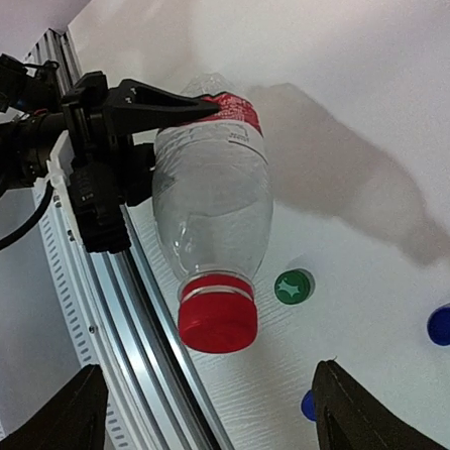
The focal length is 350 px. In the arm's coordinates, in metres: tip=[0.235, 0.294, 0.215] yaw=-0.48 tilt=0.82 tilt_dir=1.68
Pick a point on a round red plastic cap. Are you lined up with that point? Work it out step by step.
Round red plastic cap: at (218, 321)
Where the gripper would land, going straight down: (334, 313)
Offset right in the image ≈ -0.010 m
Offset up in the image ≈ 0.016 m, ignoring height (the point only appears below the landing spot because of the viewpoint)
Image right, in the arm's axes = (cos(yaw), sin(yaw)) = (cos(-0.48), sin(-0.48)) = (0.887, -0.462)
Image up, in the arm's axes = (-sin(yaw), cos(yaw)) = (0.462, 0.887)
Move = offset right * image right + offset up * image up = -0.010 * (0.887, -0.462) + 0.016 * (0.462, 0.887) = (-0.001, 0.019) m
Target = tip + move = (0.235, 0.294) + (-0.001, 0.019) = (0.234, 0.313) m
Length of the move = sqrt((-0.001)^2 + 0.019^2) = 0.019 m
Lined up (within 0.02 m)? 0.019 < 0.02, so yes
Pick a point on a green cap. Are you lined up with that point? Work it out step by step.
Green cap: at (295, 286)
Where the gripper would land, going straight down: (334, 313)
Offset right in the image ≈ -0.031 m
Offset up in the image ≈ 0.025 m
Image right, in the arm's axes = (cos(yaw), sin(yaw)) = (cos(-0.48), sin(-0.48)) = (0.887, -0.462)
Image up, in the arm's axes = (-sin(yaw), cos(yaw)) = (0.462, 0.887)
Move = offset right * image right + offset up * image up = -0.031 * (0.887, -0.462) + 0.025 * (0.462, 0.887) = (-0.016, 0.036) m
Target = tip + move = (0.235, 0.294) + (-0.016, 0.036) = (0.219, 0.330) m
Length of the move = sqrt((-0.016)^2 + 0.036^2) = 0.039 m
Lined up (within 0.02 m)? 0.039 >= 0.02, so no
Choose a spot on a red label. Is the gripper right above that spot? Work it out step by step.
Red label: at (234, 107)
Where the gripper would land, going straight down: (334, 313)
Offset right in the image ≈ -0.034 m
Offset up in the image ≈ 0.143 m
Image right, in the arm's axes = (cos(yaw), sin(yaw)) = (cos(-0.48), sin(-0.48)) = (0.887, -0.462)
Image up, in the arm's axes = (-sin(yaw), cos(yaw)) = (0.462, 0.887)
Move = offset right * image right + offset up * image up = -0.034 * (0.887, -0.462) + 0.143 * (0.462, 0.887) = (0.036, 0.143) m
Target = tip + move = (0.235, 0.294) + (0.036, 0.143) = (0.271, 0.437) m
Length of the move = sqrt(0.036^2 + 0.143^2) = 0.147 m
Lined up (within 0.02 m)? 0.147 >= 0.02, so no
